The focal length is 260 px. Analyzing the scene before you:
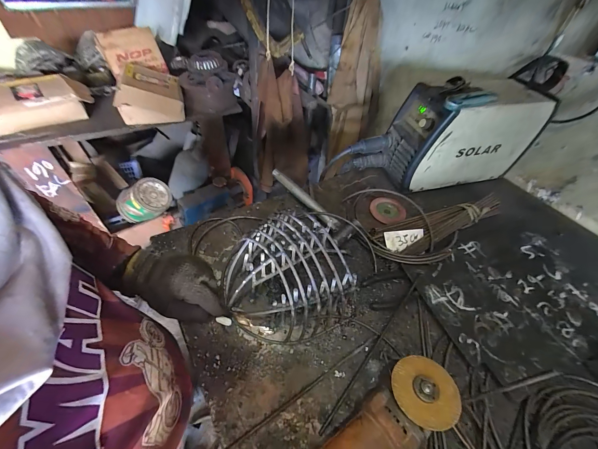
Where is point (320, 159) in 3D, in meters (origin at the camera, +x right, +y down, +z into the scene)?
(0.121, -0.363, 1.494)

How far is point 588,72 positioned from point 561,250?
1.301 ft

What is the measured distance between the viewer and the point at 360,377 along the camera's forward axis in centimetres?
40.1

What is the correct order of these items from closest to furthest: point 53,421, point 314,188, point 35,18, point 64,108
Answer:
point 53,421 < point 314,188 < point 64,108 < point 35,18

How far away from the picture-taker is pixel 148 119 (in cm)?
94.3

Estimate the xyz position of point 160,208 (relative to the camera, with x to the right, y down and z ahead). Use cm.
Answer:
(-66.4, -7.6, 126.5)

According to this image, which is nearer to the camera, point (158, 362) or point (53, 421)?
point (53, 421)

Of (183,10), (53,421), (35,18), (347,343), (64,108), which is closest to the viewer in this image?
(53,421)

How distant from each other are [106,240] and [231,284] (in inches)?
8.04

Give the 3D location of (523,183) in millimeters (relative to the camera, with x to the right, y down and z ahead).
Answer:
(655, -120, 771)

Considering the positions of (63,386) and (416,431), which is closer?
(63,386)

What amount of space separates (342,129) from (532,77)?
1.958ft

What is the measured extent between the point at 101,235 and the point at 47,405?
25.7 centimetres

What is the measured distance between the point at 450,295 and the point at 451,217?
0.195 metres

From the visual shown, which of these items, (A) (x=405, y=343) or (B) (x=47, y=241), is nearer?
(B) (x=47, y=241)

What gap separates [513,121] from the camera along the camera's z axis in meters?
0.570

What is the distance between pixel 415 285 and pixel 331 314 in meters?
0.170

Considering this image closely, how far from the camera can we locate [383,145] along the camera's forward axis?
643mm

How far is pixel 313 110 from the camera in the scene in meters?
1.169

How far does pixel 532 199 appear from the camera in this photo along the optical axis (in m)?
0.723

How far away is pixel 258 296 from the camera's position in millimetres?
467

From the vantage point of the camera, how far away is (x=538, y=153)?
28.25 inches

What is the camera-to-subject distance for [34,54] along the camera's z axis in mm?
1129
